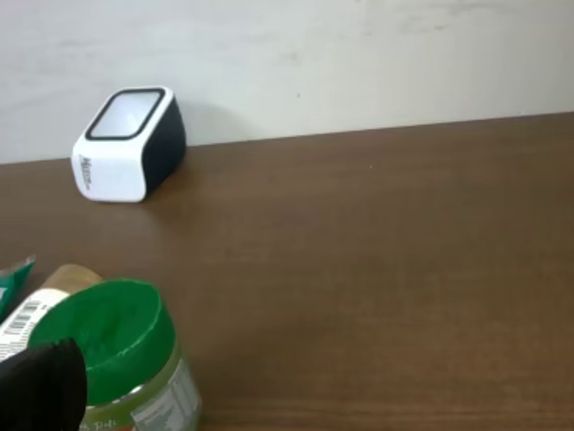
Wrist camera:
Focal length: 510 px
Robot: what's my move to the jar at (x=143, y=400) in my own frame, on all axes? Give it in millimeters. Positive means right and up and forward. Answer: (-84, -122, 105)
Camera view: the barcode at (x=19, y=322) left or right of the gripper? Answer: left
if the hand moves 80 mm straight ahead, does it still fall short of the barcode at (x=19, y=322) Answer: Yes
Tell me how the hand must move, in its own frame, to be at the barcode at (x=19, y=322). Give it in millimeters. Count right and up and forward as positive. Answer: (-190, -138, 181)
